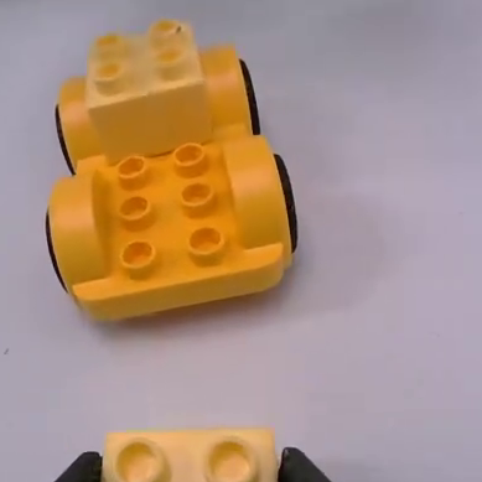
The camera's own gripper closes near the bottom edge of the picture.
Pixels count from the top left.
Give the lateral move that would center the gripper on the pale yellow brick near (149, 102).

Left 11 millimeters

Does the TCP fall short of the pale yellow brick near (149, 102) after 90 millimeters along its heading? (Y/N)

N

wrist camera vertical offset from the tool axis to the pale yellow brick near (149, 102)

Up 64 millimeters

